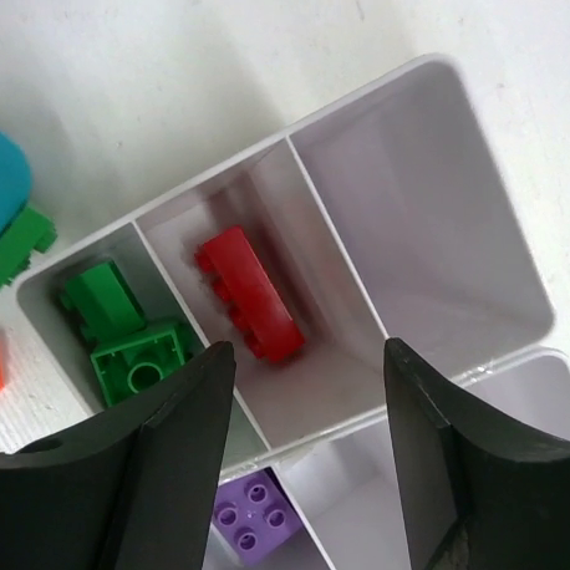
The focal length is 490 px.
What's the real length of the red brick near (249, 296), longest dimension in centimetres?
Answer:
6.5 cm.
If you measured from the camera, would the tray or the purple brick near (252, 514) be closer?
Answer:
The tray.
